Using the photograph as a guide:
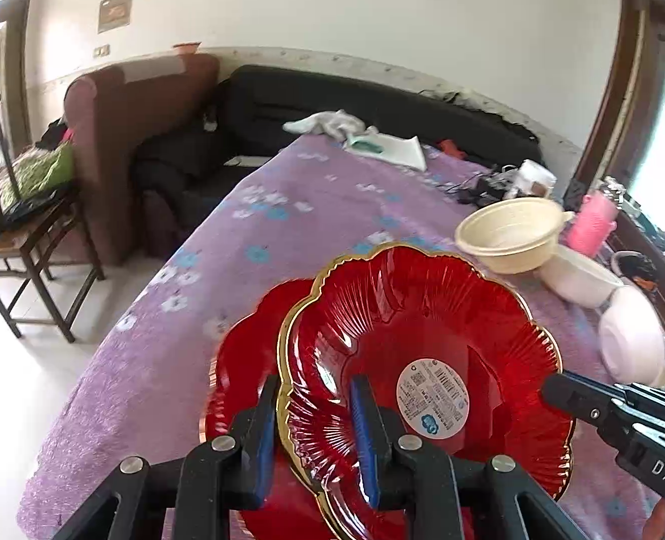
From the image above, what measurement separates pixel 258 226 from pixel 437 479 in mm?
287

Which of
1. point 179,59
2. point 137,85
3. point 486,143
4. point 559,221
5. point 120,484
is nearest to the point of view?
point 120,484

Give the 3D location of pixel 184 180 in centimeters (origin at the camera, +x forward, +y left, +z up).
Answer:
(111.1, 59.0, 37.5)

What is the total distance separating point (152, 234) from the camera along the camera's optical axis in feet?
4.125

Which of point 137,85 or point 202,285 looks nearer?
point 202,285

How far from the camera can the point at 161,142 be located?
1128 mm

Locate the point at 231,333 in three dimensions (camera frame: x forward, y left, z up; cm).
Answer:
(15.5, 5.3, -3.3)

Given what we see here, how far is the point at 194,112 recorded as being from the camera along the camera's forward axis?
138.6 cm

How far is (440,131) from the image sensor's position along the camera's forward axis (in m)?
1.440

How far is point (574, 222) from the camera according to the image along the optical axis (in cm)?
52.3

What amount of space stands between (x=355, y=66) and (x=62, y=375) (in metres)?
2.055

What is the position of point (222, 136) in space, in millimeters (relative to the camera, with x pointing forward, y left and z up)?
(1352, 528, 670)

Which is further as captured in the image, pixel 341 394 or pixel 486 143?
pixel 486 143

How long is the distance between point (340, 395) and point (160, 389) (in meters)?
0.115

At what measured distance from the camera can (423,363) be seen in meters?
0.155

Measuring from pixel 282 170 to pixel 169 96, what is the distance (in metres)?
1.186

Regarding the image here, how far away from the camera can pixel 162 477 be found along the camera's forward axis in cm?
6.0

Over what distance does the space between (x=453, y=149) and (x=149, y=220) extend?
1357mm

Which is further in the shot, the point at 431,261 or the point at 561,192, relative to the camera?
the point at 561,192

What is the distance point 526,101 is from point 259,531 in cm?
215.0

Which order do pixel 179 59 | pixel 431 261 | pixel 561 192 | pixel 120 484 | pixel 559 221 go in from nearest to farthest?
1. pixel 120 484
2. pixel 431 261
3. pixel 559 221
4. pixel 179 59
5. pixel 561 192

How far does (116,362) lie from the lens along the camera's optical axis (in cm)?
16.3

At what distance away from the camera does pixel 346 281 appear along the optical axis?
0.153m
